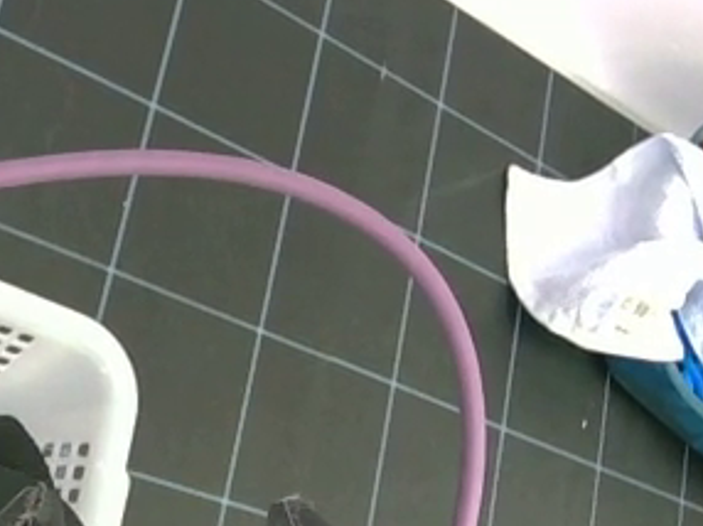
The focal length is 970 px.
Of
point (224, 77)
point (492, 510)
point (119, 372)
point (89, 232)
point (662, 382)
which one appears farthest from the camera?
point (662, 382)

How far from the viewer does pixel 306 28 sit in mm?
676

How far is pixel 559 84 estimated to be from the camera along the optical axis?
0.833m

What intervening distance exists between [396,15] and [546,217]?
0.186 m

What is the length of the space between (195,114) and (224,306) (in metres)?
0.120

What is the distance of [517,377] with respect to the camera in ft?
2.396

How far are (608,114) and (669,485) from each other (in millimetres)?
308

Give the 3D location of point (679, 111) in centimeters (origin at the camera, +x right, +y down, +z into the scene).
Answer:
(27.3, -12.4, 89.9)

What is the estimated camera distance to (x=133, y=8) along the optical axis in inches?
23.33

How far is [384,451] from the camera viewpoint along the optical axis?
637mm

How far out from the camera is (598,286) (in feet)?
2.267

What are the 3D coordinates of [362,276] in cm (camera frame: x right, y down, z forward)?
(0.6, 1.0, 65.8)

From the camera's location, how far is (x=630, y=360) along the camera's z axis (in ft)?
2.444

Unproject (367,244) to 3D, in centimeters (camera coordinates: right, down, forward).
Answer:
(0.9, -1.1, 66.7)

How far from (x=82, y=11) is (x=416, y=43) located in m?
0.263

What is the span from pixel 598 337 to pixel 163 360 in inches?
12.14

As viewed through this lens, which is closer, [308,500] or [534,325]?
[308,500]

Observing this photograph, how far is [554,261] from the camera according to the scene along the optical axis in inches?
29.21

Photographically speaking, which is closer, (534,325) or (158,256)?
(158,256)

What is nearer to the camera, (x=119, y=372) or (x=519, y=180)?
(x=119, y=372)

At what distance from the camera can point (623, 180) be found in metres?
0.784

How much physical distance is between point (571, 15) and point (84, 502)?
1.864ft

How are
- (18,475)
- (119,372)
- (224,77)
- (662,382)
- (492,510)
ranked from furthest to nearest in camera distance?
(662,382) → (492,510) → (224,77) → (119,372) → (18,475)
